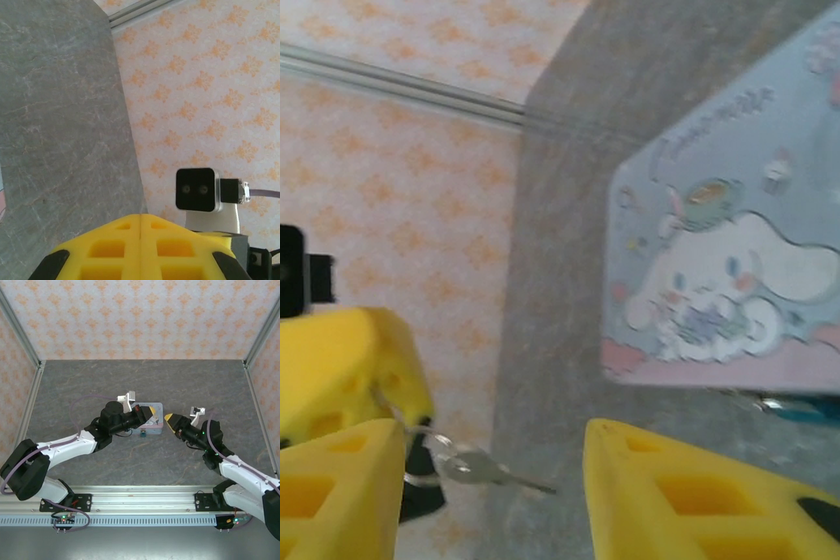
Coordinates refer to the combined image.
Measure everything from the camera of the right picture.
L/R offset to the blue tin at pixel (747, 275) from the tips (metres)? 0.096 metres right
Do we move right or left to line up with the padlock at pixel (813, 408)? right
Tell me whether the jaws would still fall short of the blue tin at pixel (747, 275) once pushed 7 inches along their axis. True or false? false
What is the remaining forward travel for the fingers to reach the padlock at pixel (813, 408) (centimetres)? 9.0 centimetres
